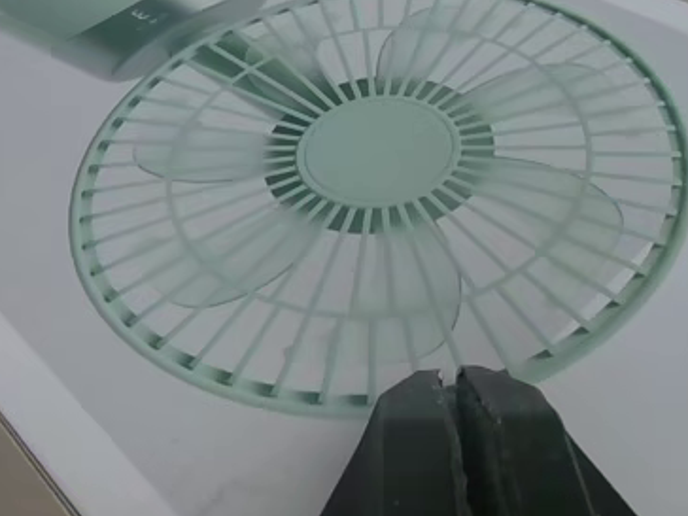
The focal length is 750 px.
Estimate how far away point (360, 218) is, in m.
0.12
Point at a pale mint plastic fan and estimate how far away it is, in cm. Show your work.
Location: (382, 182)
Edge pixels: (75, 247), (682, 143)
Apparent span = √((682 - 75)² + (247 - 143)²) = 616 px
True span ≈ 10.5 cm
Distance from the camera = focal length × true span / apparent span = 750 × 10.5 / 616 = 12.8 cm
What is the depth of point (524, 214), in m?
0.12
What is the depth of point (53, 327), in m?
0.11
